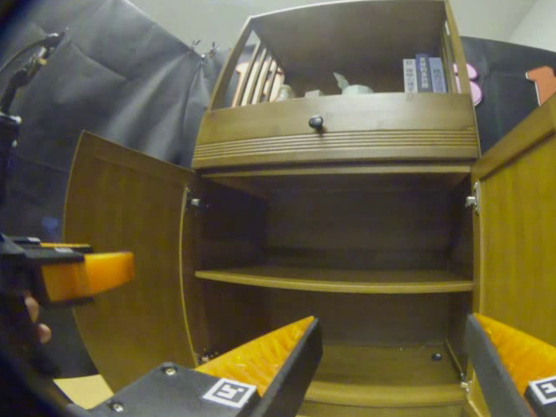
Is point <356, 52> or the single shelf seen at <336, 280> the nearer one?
the single shelf seen at <336, 280>
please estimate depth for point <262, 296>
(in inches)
about 31 inches
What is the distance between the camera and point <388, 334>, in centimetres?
about 71 centimetres
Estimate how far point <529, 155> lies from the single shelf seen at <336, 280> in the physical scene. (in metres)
about 0.39 metres
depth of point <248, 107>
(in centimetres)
about 51 centimetres
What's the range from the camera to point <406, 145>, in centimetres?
about 40 centimetres
